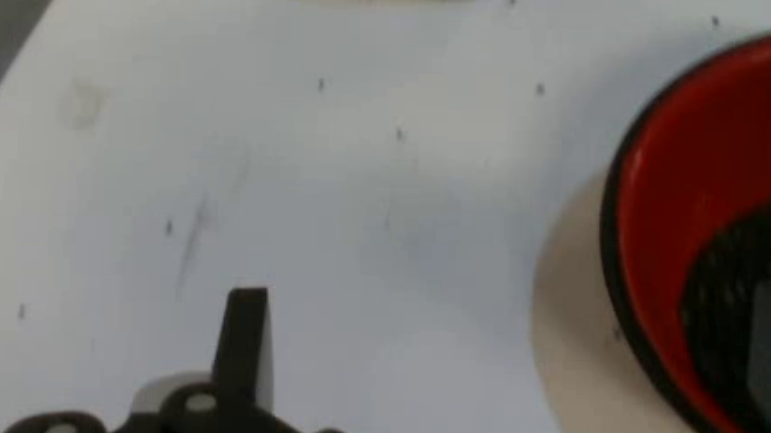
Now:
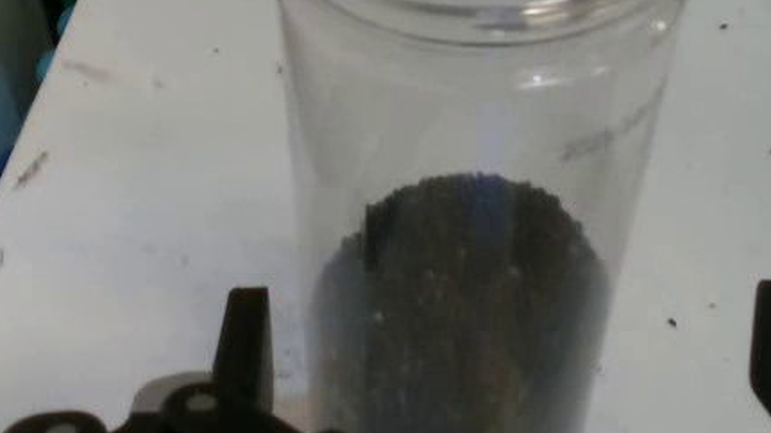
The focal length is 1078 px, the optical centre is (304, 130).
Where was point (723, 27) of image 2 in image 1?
out of view
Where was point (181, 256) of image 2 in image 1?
out of view
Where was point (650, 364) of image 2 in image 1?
out of view
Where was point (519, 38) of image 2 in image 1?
out of view
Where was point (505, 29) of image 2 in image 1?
out of view
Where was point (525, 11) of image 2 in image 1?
out of view
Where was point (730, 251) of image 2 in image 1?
out of view
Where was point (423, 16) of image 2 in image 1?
out of view
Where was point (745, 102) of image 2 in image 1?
out of view
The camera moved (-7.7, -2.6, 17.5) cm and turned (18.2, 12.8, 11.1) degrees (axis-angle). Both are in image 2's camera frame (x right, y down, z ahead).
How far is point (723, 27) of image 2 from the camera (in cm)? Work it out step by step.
In image 1: out of view, so can't triangulate
Depth ≈ 41.4 cm
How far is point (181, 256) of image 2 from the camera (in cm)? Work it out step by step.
In image 1: out of view, so can't triangulate
Depth ≈ 34.4 cm
